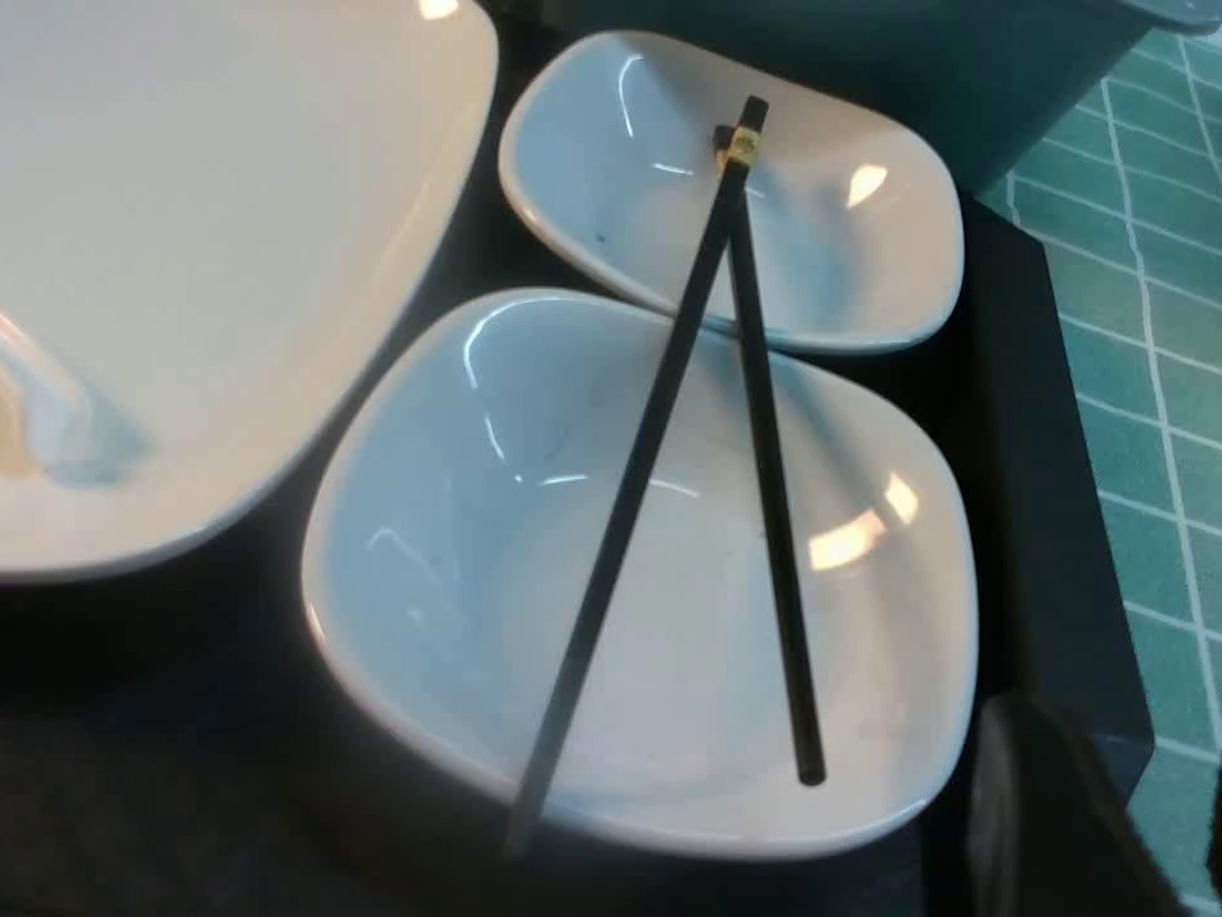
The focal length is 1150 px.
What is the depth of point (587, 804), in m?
0.18
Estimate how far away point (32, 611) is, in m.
0.20
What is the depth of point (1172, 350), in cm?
38.4
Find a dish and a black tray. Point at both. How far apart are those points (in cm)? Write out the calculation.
Dish: pixel (607, 170), depth ≈ 32.8 cm
Black tray: pixel (143, 768), depth ≈ 18.7 cm
Gap in the image plane ≈ 14.7 cm
Depth gap = 32.8 - 18.7 = 14.1 cm
Straight-line distance = sqrt(gap in the image plane^2 + depth gap^2) = sqrt(14.7^2 + 14.1^2) = 20.4 cm
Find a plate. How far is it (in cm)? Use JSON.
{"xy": [182, 163], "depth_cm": 28.4}
